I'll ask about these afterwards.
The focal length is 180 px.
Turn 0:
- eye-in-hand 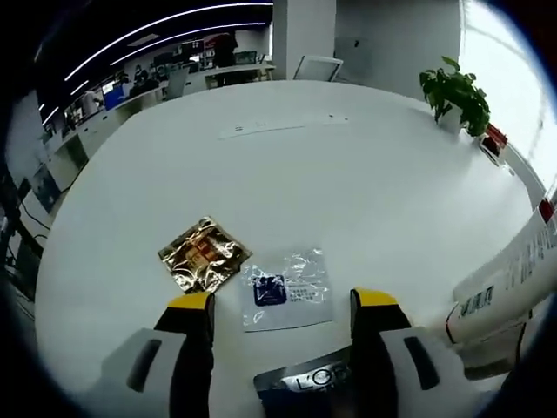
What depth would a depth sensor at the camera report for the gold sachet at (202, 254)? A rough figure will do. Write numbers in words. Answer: six inches
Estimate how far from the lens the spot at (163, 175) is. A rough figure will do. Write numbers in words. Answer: nine inches
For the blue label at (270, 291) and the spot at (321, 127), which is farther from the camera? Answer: the spot at (321, 127)
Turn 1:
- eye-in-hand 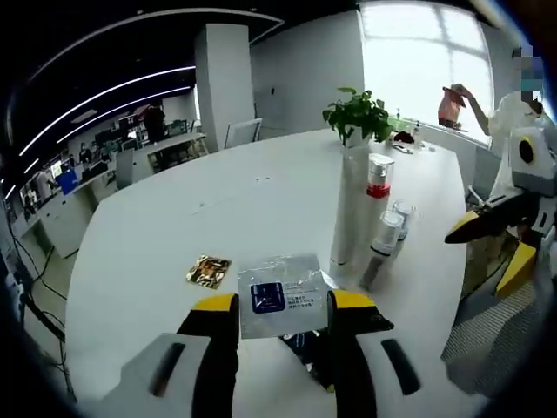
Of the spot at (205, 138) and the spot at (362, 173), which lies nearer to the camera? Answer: the spot at (362, 173)
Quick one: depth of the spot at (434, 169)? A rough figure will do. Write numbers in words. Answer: twenty-five inches
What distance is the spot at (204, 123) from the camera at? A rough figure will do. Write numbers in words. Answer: one hundred three inches
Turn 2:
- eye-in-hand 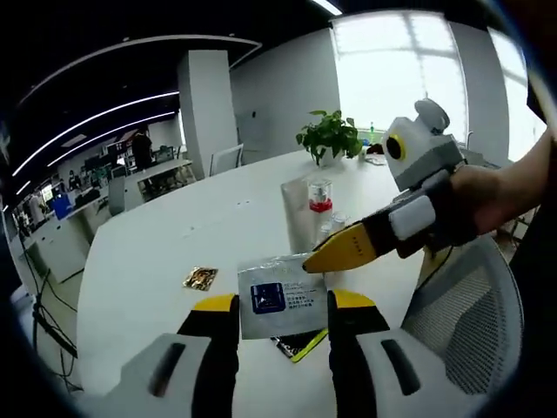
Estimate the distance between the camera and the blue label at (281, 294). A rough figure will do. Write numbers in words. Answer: five inches
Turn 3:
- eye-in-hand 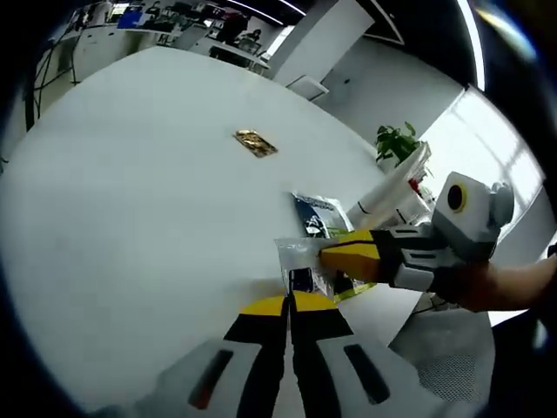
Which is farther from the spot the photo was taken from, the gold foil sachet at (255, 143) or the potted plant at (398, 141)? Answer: the potted plant
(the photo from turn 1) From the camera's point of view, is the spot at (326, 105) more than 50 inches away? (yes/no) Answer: yes
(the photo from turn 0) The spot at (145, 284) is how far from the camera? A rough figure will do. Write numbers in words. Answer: five inches
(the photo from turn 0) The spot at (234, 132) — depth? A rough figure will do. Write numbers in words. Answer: twelve inches
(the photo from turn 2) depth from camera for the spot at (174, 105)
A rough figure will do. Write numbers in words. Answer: one hundred seventy-eight inches
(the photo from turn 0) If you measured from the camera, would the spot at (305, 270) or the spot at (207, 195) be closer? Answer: the spot at (305, 270)
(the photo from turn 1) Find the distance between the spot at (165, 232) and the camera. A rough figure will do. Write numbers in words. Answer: fifteen inches
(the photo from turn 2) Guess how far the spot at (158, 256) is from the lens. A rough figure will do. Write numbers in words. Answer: seventeen inches
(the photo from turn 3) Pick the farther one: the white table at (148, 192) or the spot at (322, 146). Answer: the spot at (322, 146)
